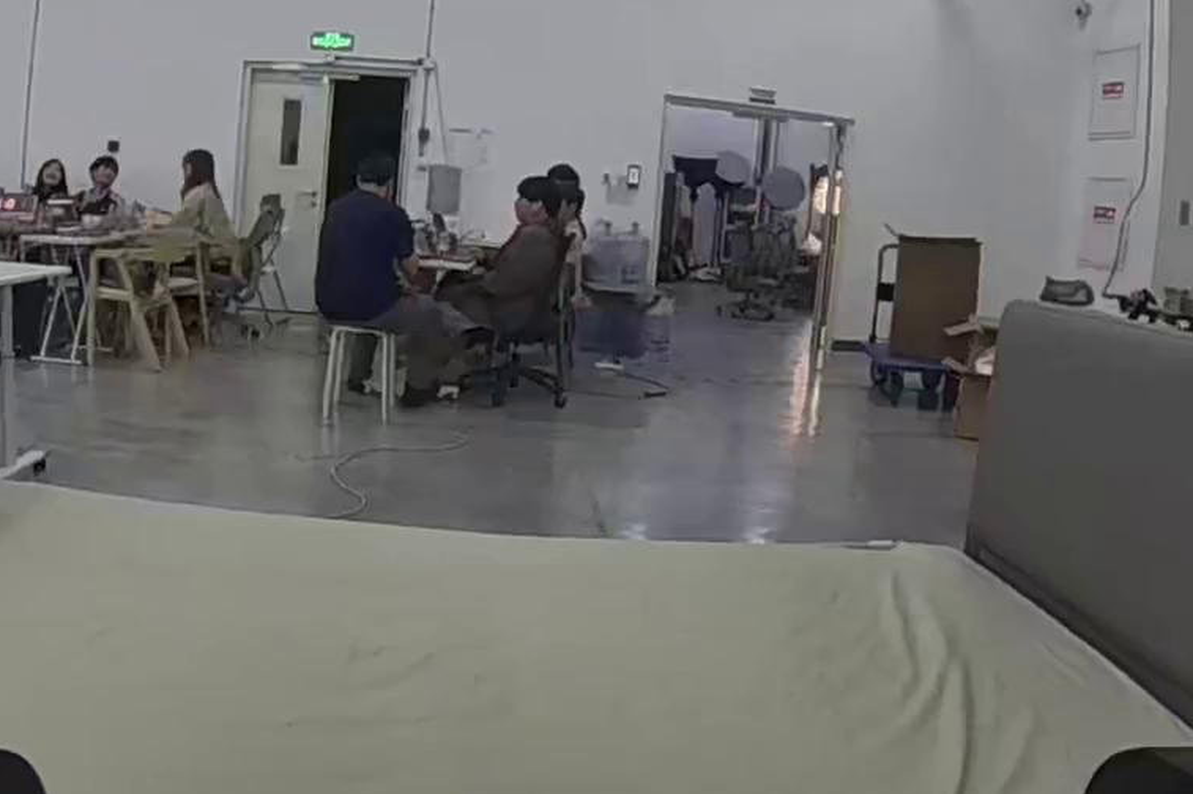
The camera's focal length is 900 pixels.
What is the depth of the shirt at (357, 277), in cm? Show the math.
Physical size ≈ 62.5 cm
Edges: (346, 324), (378, 195)
Size in pixels = sqrt((378 - 346)^2 + (324 - 195)^2) = 133 px
Depth = focal length * physical size / size in pixels = 900 * 62.5 / 133 = 422.9 cm
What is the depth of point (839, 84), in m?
7.407
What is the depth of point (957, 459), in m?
4.462
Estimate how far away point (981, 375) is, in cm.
466.5
